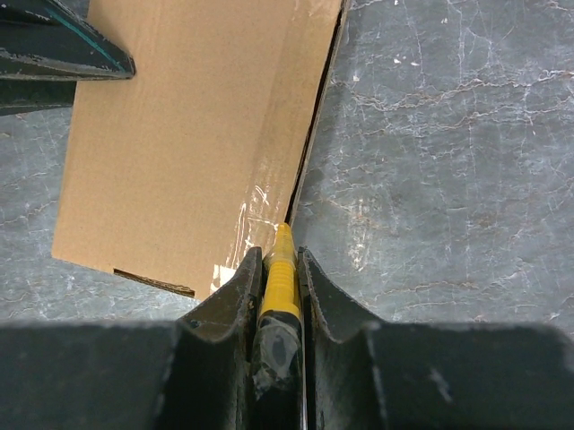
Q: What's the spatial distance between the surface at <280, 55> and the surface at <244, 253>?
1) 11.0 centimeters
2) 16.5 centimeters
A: 1) 11.0 centimeters
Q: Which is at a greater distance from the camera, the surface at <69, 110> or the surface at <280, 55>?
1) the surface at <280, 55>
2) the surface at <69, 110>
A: 2) the surface at <69, 110>
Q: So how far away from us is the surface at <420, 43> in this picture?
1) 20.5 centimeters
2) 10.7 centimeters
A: 1) 20.5 centimeters
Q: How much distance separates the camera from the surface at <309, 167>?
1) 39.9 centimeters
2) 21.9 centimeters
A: 2) 21.9 centimeters
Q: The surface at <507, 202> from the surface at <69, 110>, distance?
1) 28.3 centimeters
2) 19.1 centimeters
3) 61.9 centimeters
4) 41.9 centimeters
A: 1) 28.3 centimeters
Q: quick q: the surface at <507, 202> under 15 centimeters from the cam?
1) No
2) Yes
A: 1) No
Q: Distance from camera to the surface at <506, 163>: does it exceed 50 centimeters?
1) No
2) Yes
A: 1) No
